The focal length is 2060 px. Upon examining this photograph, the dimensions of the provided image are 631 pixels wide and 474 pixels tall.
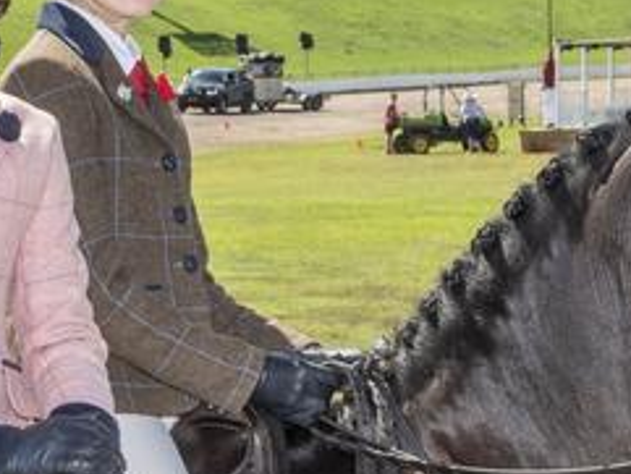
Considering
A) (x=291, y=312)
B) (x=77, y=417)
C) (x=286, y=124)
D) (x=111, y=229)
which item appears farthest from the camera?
(x=286, y=124)

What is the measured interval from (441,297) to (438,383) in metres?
0.20

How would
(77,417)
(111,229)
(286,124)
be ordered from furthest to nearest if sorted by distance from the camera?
1. (286,124)
2. (111,229)
3. (77,417)

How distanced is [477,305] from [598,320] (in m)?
0.28

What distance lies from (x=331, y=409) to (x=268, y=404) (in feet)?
0.85

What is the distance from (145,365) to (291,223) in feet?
88.5

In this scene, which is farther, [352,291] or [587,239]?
[352,291]

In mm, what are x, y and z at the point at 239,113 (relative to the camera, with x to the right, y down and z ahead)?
(-2391, -3876, 64930)

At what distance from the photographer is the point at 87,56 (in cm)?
431

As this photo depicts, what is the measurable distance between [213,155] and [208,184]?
8290 mm

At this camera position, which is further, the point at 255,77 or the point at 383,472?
the point at 255,77

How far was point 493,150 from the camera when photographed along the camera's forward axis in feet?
161

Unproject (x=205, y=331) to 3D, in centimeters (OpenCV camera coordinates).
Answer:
(-23, 20, 432)

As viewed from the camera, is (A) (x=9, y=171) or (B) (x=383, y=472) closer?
(A) (x=9, y=171)

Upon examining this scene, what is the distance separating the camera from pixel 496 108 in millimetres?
68622

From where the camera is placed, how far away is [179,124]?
4446 millimetres

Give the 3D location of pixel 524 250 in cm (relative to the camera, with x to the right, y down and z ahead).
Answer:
(48, 3, 473)

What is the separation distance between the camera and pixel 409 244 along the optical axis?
2784 centimetres

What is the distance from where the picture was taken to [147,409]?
4432 mm

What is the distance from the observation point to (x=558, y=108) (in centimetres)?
5602

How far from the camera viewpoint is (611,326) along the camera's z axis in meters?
4.63

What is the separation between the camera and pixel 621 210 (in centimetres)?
464

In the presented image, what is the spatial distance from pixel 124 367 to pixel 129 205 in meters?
0.38
